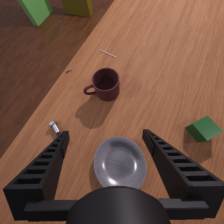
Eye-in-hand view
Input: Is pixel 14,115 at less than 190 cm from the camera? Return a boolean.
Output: True
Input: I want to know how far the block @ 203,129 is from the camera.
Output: 35.8 cm
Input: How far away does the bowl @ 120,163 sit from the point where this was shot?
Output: 38.2 cm
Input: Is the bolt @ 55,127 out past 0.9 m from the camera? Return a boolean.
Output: False
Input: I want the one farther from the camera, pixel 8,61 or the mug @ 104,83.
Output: Pixel 8,61
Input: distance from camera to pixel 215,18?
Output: 52.1 cm
